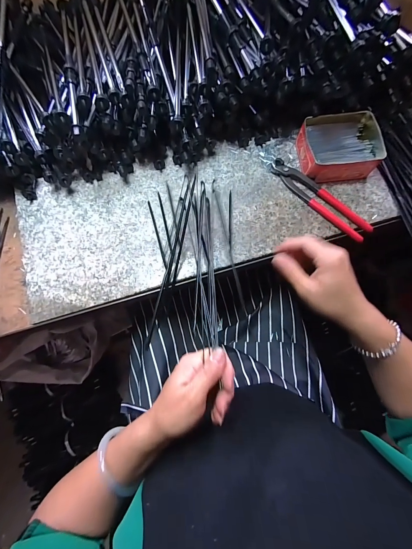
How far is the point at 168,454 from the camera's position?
0.272 metres

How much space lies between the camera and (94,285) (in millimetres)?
394

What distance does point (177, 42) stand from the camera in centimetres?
42.7

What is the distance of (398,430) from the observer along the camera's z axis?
31.8 cm

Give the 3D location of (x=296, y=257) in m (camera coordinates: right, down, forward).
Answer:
(0.110, -0.021, 0.299)

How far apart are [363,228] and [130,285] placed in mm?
394

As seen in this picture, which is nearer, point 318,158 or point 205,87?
point 205,87

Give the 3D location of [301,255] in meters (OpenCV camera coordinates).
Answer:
(0.115, -0.023, 0.295)

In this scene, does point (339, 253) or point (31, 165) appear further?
point (31, 165)

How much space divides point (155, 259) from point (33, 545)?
349mm

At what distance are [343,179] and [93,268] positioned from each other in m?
0.451

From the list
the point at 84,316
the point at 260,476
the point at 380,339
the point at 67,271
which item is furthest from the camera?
the point at 84,316

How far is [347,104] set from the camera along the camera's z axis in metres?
0.387

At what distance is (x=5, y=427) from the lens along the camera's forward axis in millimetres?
1089

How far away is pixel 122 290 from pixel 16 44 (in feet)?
1.644

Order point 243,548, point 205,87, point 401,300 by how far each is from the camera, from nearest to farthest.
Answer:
1. point 243,548
2. point 205,87
3. point 401,300

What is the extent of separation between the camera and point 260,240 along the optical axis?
41.1cm

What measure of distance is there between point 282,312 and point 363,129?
0.372m

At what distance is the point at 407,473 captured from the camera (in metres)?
0.232

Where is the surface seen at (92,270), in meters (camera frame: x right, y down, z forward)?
(-0.185, -0.007, 0.400)

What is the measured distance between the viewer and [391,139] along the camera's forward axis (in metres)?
0.446

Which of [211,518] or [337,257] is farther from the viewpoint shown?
[337,257]

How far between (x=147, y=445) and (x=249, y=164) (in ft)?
1.473
